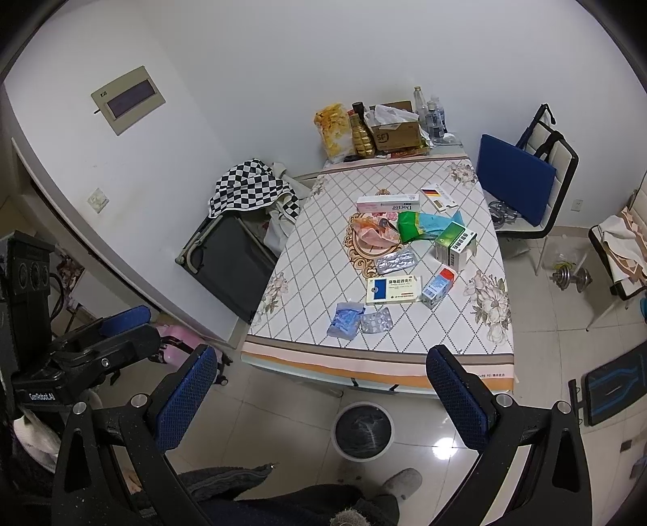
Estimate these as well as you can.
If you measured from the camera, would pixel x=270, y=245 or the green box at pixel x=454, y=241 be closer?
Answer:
It's the green box at pixel x=454, y=241.
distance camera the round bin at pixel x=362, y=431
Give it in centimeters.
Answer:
It's about 94.1 cm away.
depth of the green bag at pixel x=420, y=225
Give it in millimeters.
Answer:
640 mm from the camera.
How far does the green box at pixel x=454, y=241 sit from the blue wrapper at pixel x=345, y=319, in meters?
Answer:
I get 0.315 m.
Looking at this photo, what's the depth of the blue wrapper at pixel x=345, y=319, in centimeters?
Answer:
About 56.7 cm from the camera.
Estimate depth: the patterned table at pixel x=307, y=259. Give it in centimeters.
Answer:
The patterned table at pixel x=307, y=259 sits about 76.7 cm away.
